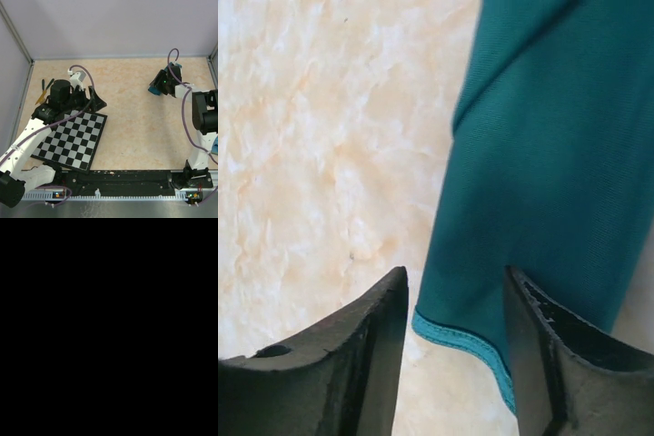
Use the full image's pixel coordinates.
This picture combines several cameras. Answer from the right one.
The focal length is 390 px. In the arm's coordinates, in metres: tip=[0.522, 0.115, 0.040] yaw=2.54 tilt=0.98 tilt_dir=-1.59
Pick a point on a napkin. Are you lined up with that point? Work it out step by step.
Napkin: pixel (572, 155)
Going straight down, the gripper lands at: (462, 272)
Error right in the image ~ 0.041 m
Error up in the image ~ 0.044 m
Image right, in the arm's axes = (cos(yaw), sin(yaw)) = (cos(2.54), sin(2.54)) = (-0.824, 0.566)
Image up, in the arm's axes = (-sin(yaw), cos(yaw)) = (-0.566, -0.824)
Move = error right * image right + error up * image up = 0.041 * (-0.824, 0.566) + 0.044 * (-0.566, -0.824) = (-0.059, -0.013) m
Goal = tip + move = (0.522, 0.115) + (-0.059, -0.013) = (0.463, 0.102) m
Length of the move = sqrt((-0.059)**2 + (-0.013)**2) = 0.060 m
Lined up (within 0.02 m)? 0.060 >= 0.02, so no
